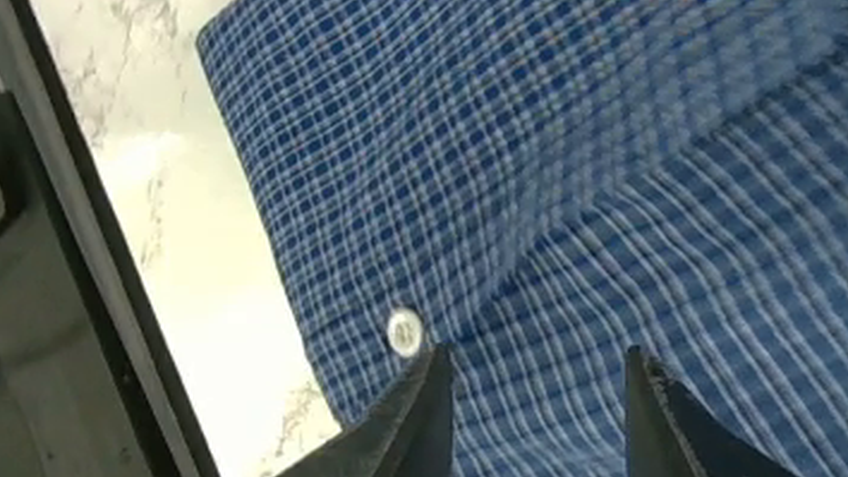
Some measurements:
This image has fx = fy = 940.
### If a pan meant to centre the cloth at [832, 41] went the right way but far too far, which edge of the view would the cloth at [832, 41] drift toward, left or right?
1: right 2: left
2

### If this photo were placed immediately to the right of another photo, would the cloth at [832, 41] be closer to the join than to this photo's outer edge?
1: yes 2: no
2

